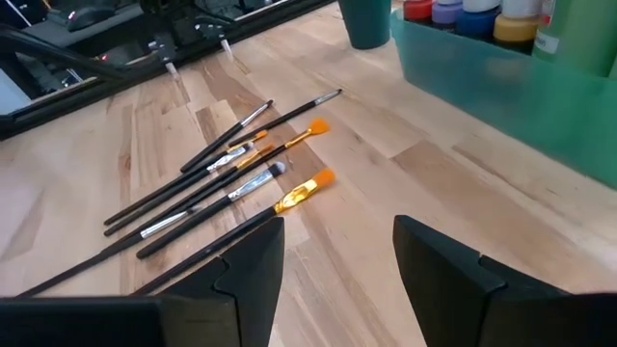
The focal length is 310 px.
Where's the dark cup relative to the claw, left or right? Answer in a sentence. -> To line up with the dark cup, the gripper must shift right.
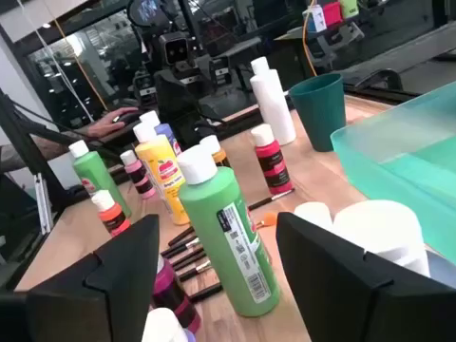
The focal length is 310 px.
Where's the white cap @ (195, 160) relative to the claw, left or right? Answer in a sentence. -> To line up with the white cap @ (195, 160), the gripper must shift left.
